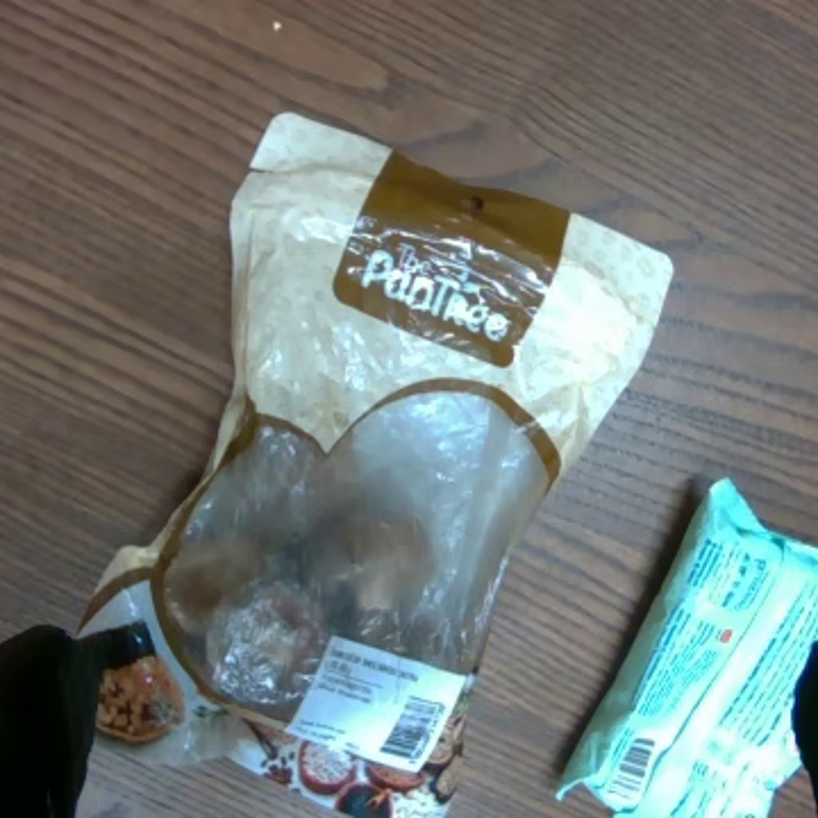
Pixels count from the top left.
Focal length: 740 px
Someone behind the camera has a finger on the snack pouch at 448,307. Should I tell them to slide it left or right to reach the mint-green packet at 687,753? right
From the viewpoint of someone looking back toward the camera, is the snack pouch left of the mint-green packet at 687,753? no
